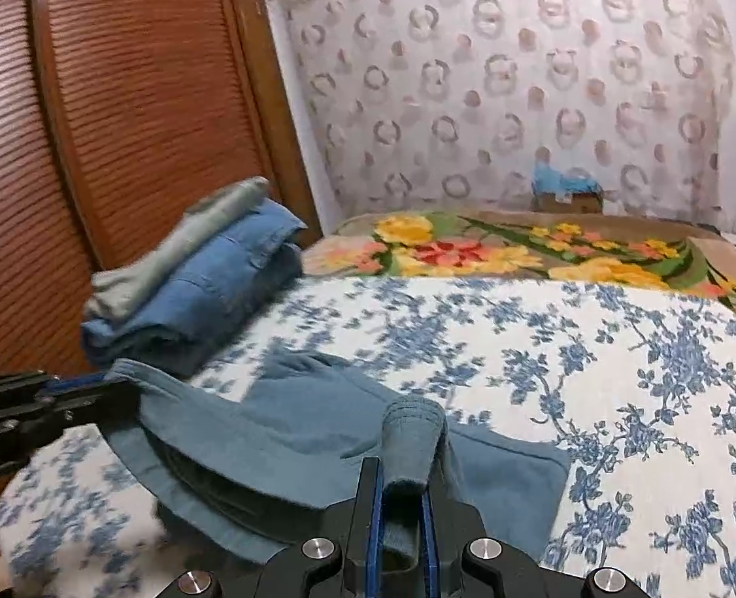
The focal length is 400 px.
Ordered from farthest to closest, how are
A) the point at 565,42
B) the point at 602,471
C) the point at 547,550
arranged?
the point at 565,42 → the point at 602,471 → the point at 547,550

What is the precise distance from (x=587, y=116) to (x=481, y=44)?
1.903ft

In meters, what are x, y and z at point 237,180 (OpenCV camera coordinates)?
(-0.401, -0.377, 1.216)

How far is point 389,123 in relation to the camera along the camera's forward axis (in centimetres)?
202.7

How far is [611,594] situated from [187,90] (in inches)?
50.90

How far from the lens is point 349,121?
83.41 inches

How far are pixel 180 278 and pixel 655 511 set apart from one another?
0.412m

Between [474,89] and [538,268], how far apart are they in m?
1.210

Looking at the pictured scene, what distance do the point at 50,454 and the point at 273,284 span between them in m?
0.321

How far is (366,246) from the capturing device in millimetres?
1275

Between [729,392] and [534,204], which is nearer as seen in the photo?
[729,392]

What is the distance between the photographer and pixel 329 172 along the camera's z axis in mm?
2328

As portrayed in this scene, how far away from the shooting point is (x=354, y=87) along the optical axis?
2.009 metres

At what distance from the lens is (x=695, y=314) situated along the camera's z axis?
291 millimetres

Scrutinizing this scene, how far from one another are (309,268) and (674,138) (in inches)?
66.22

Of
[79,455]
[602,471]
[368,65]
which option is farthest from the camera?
[368,65]

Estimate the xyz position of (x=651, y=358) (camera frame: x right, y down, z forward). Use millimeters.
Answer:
(212, 36, 258)

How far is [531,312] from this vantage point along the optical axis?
1.135ft

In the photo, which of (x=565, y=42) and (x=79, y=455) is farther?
(x=565, y=42)

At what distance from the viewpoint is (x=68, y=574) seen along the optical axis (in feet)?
0.630

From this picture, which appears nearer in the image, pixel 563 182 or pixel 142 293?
pixel 142 293

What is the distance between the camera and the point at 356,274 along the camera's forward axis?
110.8 centimetres

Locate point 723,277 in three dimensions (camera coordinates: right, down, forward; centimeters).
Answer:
(93.1, -11.2, 80.6)
